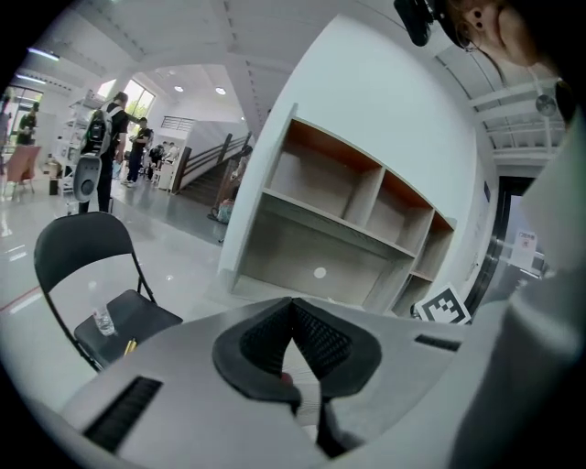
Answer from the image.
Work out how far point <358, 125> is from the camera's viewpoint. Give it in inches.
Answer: 17.3 inches
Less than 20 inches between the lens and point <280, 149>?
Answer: yes
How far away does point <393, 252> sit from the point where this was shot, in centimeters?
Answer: 55.1 centimeters
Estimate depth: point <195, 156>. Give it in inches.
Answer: 127.5 inches
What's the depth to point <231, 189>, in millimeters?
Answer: 3411 millimeters
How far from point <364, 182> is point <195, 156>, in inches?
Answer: 181.3 inches
